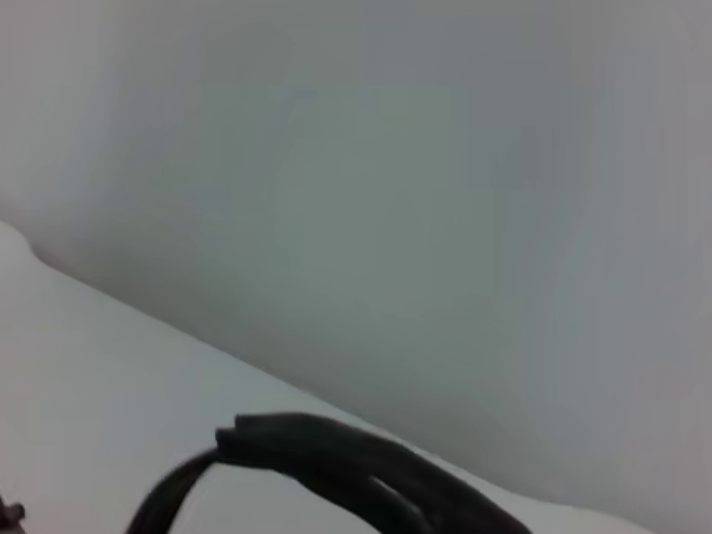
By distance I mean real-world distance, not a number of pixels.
| range the spot at pixel 497,391 to the spot at pixel 701,294 | 4.4 inches. |
| range the spot at pixel 342,13 to the spot at pixel 490,306 | 6.5 inches. |
| range the spot at pixel 388,30 to the spot at pixel 607,334 | 7.1 inches. |
| measured depth of the spot at pixel 607,334 | 18.4 inches. |
| the spot at pixel 388,30 camera depth | 19.4 inches. |
| the spot at pixel 497,391 z distance from camera | 19.7 inches. |
